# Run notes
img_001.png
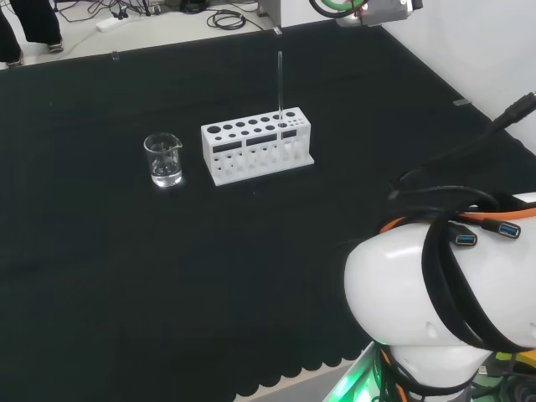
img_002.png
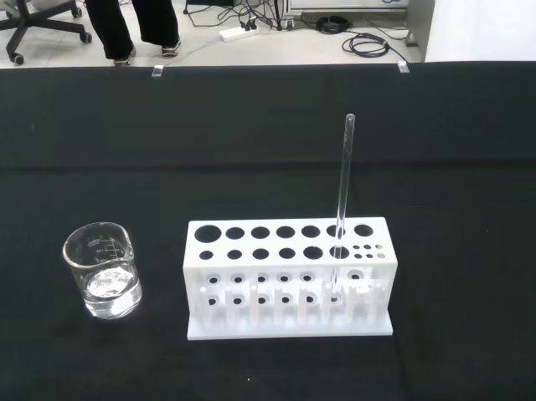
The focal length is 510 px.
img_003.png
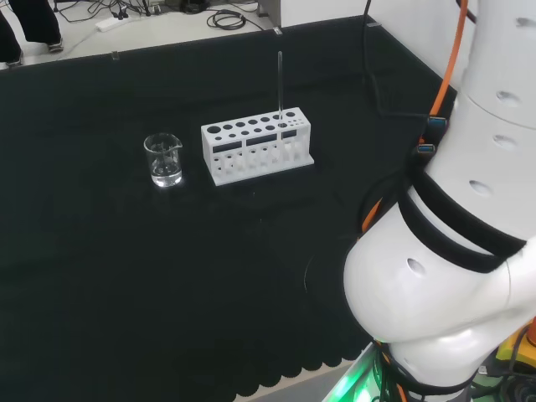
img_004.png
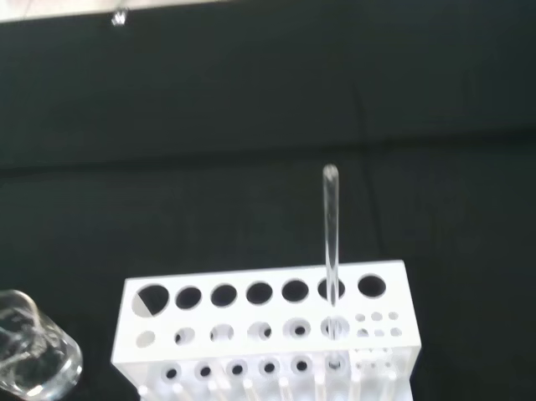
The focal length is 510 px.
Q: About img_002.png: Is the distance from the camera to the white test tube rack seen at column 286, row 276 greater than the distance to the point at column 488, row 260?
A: Nope
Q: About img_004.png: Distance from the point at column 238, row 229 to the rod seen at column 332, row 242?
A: 25.0 cm
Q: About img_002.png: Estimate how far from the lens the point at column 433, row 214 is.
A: 72.6 cm
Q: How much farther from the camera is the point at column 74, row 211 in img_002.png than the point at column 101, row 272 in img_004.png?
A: 19.6 cm
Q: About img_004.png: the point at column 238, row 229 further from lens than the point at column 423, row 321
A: Yep
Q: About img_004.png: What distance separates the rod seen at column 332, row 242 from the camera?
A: 31.0 cm
